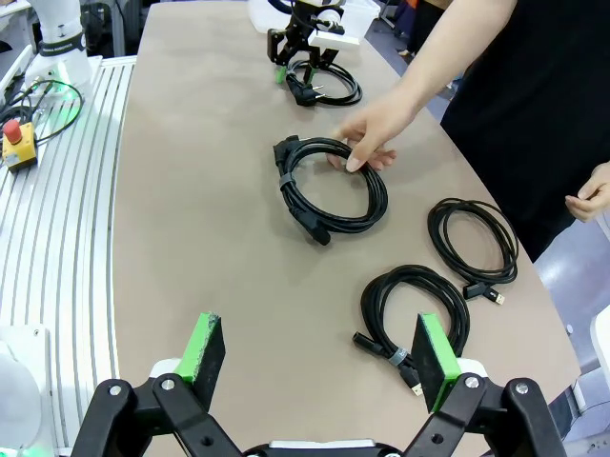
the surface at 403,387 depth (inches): 13.1
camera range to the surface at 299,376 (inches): 12.6
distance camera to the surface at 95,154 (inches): 23.9
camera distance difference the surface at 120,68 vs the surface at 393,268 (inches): 15.2
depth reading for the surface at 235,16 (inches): 31.0
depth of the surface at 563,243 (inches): 78.8
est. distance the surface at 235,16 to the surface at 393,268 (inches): 31.3
